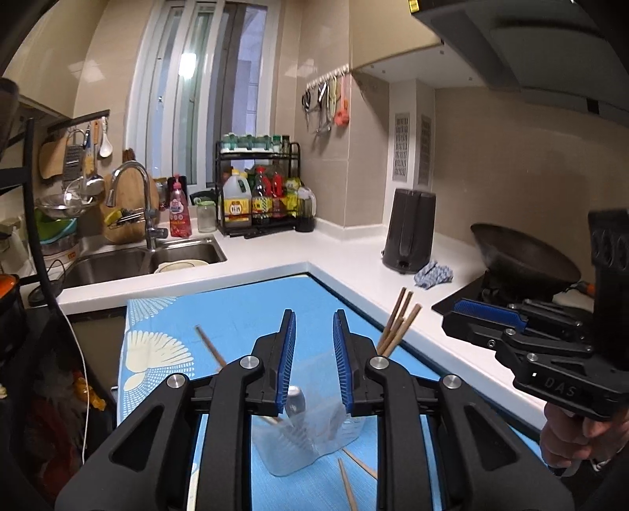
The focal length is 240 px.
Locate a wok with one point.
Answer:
(523, 256)

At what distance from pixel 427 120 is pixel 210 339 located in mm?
1062

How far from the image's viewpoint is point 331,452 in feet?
0.79

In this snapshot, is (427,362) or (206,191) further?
(206,191)

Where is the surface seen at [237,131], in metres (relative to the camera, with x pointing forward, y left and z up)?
(1.105, 0.408, 0.656)

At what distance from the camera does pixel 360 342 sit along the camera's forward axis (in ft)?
0.31

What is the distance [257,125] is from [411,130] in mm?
781

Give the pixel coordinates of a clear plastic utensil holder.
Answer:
(311, 436)

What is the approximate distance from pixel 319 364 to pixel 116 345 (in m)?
0.65

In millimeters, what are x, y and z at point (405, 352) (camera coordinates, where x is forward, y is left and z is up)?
(439, -183, -195)

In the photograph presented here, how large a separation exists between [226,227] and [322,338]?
0.70 meters

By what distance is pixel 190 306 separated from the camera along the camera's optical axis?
525 mm

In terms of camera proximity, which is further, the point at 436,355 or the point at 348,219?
the point at 348,219

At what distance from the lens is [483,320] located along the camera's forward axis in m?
0.12

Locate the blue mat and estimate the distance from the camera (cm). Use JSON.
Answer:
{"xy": [244, 315], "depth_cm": 52.9}

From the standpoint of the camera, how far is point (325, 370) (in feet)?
0.78

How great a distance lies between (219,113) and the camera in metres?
1.02

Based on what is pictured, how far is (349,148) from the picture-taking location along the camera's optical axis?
0.83 metres

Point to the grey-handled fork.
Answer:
[296,399]

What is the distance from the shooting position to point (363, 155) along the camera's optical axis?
0.87 metres

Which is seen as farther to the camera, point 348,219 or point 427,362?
point 348,219
